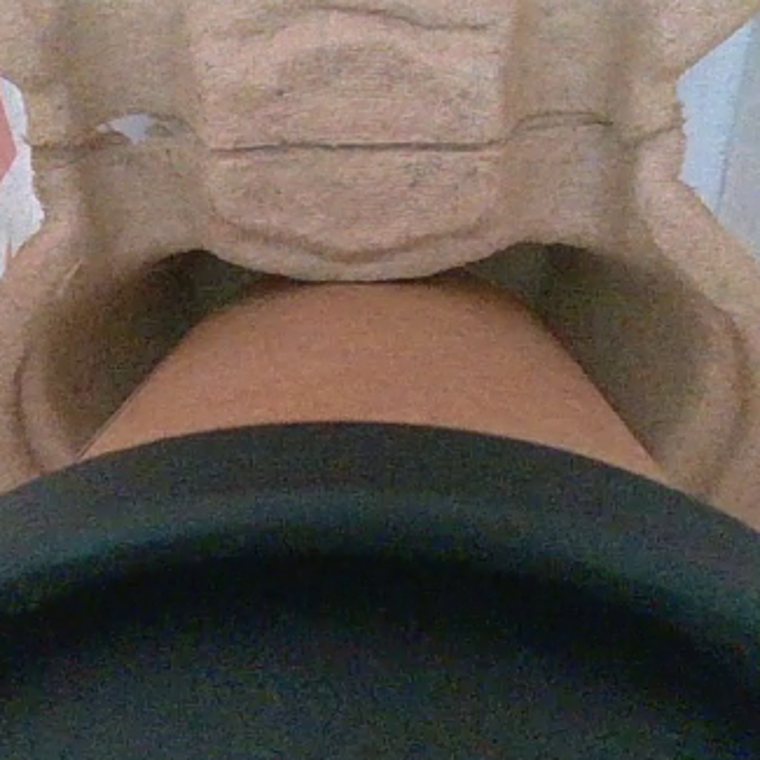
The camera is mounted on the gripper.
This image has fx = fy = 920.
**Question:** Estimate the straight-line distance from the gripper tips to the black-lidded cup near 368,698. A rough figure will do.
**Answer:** 38mm

